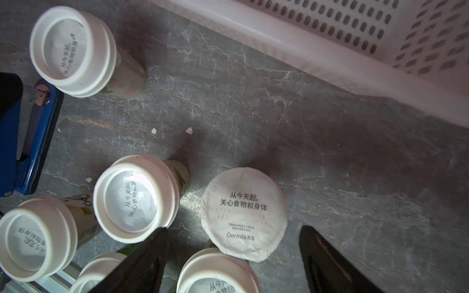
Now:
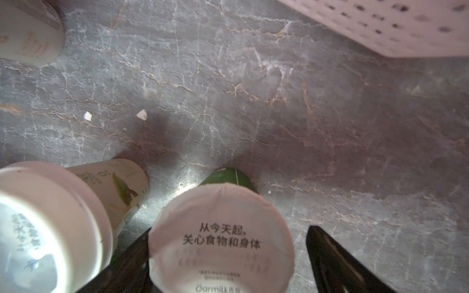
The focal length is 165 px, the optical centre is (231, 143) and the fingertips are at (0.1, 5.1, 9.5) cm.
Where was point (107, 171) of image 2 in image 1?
[170, 165]
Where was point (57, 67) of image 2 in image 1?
[138, 100]
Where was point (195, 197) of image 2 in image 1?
[228, 175]
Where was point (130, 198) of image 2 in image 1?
[182, 184]
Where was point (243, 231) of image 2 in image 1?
[256, 198]
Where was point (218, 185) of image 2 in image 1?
[242, 168]
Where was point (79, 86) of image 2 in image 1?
[151, 111]
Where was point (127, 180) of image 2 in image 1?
[180, 172]
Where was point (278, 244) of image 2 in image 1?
[278, 209]
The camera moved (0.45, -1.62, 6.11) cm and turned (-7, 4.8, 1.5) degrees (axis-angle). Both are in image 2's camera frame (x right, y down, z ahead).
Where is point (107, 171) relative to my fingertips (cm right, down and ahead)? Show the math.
Match in image 1: (170, 165)
Lens distortion: small
Corrected for the turn = (170, 165) rotated by (7, -4.8, -1.5) degrees = (155, 147)
Disparity in x = 155 − 107 = 48 px
Pixels from centre = 155 − 231 = -76 px
Depth = (focal length × move right − pixels from centre × move ahead) ÷ disparity = (165 × 0.45 − (-76) × 6.11) ÷ 48 = (74.25 − (-464.36)) ÷ 48 = 538.61 ÷ 48 = 11.2 cm
Right of the camera = (x − centre x) × depth ÷ focal length = (107 − 231) × 11.2 ÷ 165 = -8.4 cm
Down from the camera = (y − centre y) × depth ÷ focal length = (171 − 143) × 11.2 ÷ 165 = 1.9 cm
Offset = (right, down, depth) − fingertips = (-8.4, 1.9, 11.2) − (0.1, 5.1, 9.5) = (-8.5, -3.2, 1.7) cm
If I closed now, would that point be between the fingertips? no
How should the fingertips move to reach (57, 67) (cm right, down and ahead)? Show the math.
Match in image 1: (138, 100)
Lens distortion: small
Corrected for the turn = (138, 100) rotated by (7, -4.8, -1.5) degrees = (113, 77)
Disparity in x = 113 − 57 = 56 px
Pixels from centre = 113 − 231 = -118 px
Depth = (focal length × move right − pixels from centre × move ahead) ÷ disparity = (165 × 0.45 − (-118) × 6.11) ÷ 56 = (74.25 − (-720.98)) ÷ 56 = 795.23 ÷ 56 = 14.2 cm
Right of the camera ≈ -15.1 cm
Down from the camera ≈ -6.1 cm
Offset = (right, down, depth) − fingertips = (-15.1, -6.1, 14.2) − (0.1, 5.1, 9.5) = (-15.2, -11.2, 4.7) cm
If I closed now, would that point be between the fingertips? no
